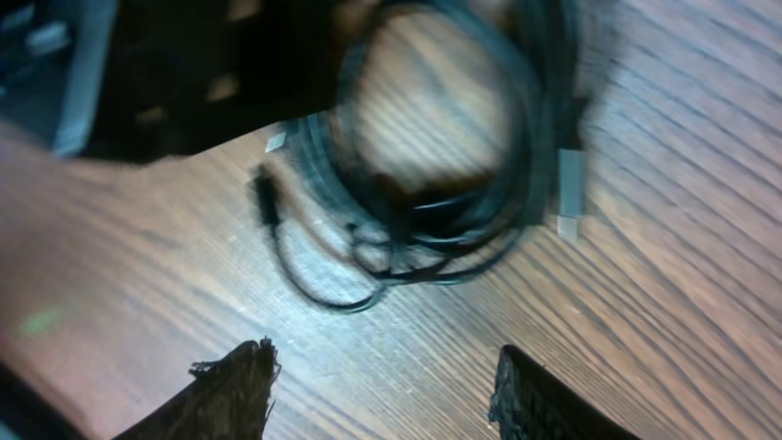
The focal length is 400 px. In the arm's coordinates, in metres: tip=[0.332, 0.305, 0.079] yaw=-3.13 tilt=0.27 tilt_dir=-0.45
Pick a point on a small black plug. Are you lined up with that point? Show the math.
Small black plug: pixel (263, 196)
Where the gripper would land: (435, 240)
Gap right in the picture ≈ -0.086 m
Gap up in the picture ≈ 0.013 m
Picture right, in the arm's axes = (cos(yaw), sin(yaw)) = (cos(-3.13), sin(-3.13)) = (-1.000, -0.012)
Picture up, in the arm's axes = (-sin(yaw), cos(yaw)) = (0.012, -1.000)
Move = gap right × picture right + gap up × picture up = -0.086 × (-1.000, -0.012) + 0.013 × (0.012, -1.000) = (0.086, -0.012) m
Goal = tip + move = (0.332, 0.305) + (0.086, -0.012) = (0.418, 0.293) m
Distance to move = √(0.086² + (-0.012)²) = 0.087 m
Lined up (within 0.02 m)? 0.087 ≥ 0.02, so no
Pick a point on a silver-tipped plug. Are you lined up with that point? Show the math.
Silver-tipped plug: pixel (568, 190)
Where the gripper would land: (435, 240)
Gap right in the picture ≈ 0.051 m
Gap up in the picture ≈ 0.025 m
Picture right, in the arm's axes = (cos(yaw), sin(yaw)) = (cos(-3.13), sin(-3.13)) = (-1.000, -0.012)
Picture up, in the arm's axes = (-sin(yaw), cos(yaw)) = (0.012, -1.000)
Move = gap right × picture right + gap up × picture up = 0.051 × (-1.000, -0.012) + 0.025 × (0.012, -1.000) = (-0.051, -0.026) m
Goal = tip + move = (0.332, 0.305) + (-0.051, -0.026) = (0.281, 0.279) m
Distance to move = √((-0.051)² + (-0.026)²) = 0.057 m
Lined up (within 0.02 m)? 0.057 ≥ 0.02, so no
